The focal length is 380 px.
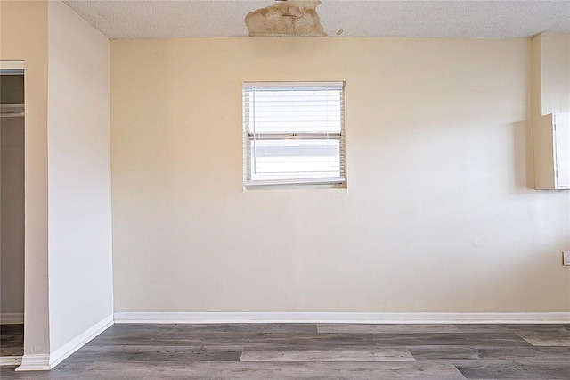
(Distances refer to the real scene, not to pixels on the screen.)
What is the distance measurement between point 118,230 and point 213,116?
125cm

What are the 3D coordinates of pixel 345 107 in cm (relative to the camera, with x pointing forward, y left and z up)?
(321, -51, 70)

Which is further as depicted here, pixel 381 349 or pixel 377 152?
pixel 377 152

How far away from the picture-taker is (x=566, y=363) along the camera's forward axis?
2383 mm

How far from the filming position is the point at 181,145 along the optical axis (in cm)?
320

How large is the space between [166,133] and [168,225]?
77cm

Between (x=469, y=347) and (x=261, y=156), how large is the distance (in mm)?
2112

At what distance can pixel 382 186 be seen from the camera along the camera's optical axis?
10.4 feet

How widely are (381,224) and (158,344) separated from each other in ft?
6.42

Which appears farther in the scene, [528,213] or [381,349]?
[528,213]

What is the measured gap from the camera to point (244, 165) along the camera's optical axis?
3211 millimetres

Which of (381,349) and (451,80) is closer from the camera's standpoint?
(381,349)

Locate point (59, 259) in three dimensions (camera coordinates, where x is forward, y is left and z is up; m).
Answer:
(2.48, 1.47, -0.45)

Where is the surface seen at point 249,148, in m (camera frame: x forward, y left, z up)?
(3.26, 0.30, 0.35)

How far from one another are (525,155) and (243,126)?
237 centimetres

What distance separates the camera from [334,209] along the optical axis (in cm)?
319

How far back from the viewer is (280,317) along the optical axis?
3.16 metres

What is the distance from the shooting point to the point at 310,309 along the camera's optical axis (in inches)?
125

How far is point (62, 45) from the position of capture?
8.46 feet

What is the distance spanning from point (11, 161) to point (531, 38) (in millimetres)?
4504

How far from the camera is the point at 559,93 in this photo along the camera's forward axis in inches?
122
